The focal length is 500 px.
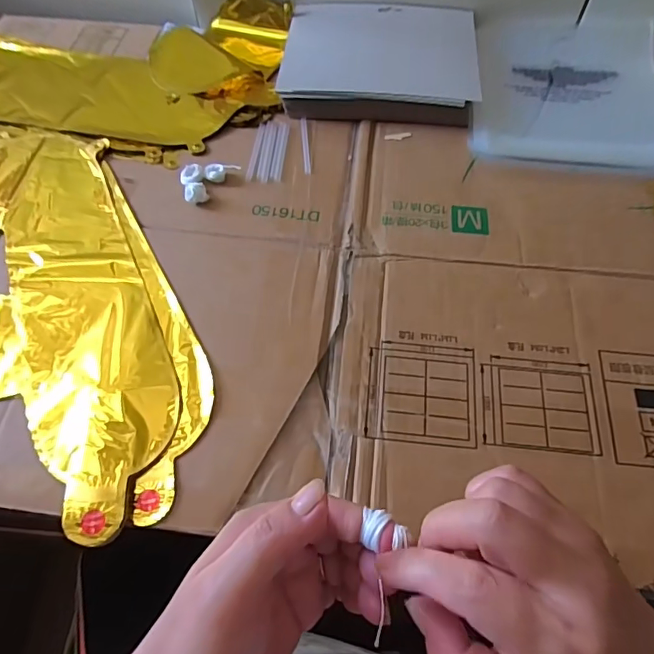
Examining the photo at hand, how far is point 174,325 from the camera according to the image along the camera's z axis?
410 mm

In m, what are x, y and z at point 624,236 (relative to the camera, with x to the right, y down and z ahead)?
(0.273, -0.083, 0.459)

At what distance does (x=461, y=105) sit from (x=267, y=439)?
1.264 ft

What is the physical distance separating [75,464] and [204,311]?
0.15 meters

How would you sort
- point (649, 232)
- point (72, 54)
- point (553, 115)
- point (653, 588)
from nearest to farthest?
point (653, 588) < point (649, 232) < point (553, 115) < point (72, 54)

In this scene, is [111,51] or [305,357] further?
[111,51]

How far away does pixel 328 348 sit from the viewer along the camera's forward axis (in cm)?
40.4

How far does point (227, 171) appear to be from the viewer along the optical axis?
1.621 feet

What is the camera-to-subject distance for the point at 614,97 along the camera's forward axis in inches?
21.62

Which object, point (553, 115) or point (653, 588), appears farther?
point (553, 115)

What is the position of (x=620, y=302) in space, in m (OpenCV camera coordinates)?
(0.246, -0.020, 0.419)

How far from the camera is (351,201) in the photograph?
483 mm

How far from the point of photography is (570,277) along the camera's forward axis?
1.420 ft

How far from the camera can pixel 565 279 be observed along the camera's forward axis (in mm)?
431

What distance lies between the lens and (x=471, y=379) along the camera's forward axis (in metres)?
0.39

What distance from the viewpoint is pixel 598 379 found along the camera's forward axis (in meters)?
0.39

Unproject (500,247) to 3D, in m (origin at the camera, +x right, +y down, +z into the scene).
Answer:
(0.156, -0.072, 0.450)

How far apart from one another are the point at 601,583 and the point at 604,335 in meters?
0.27

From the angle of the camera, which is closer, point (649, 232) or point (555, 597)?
point (555, 597)

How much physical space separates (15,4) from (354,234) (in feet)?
2.92

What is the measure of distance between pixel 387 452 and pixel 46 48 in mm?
645

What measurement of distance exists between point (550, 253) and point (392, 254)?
0.14 metres

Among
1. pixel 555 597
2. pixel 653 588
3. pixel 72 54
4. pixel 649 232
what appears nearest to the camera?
pixel 555 597
